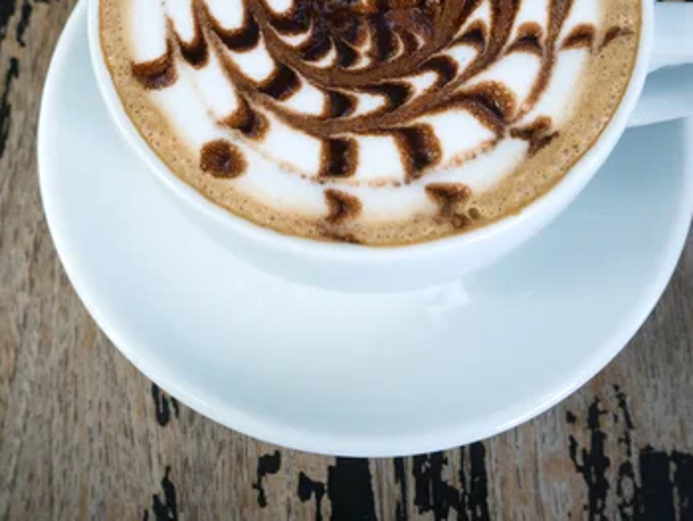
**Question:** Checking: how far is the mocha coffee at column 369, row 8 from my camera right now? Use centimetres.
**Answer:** 27.5

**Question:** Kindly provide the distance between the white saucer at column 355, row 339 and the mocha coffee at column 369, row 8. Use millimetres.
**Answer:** 69

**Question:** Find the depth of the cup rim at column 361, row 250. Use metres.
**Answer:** 0.253

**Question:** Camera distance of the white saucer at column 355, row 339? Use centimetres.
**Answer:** 28.9

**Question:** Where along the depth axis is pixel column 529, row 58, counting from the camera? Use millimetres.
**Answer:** 268

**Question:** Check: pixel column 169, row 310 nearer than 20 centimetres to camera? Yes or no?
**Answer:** No.

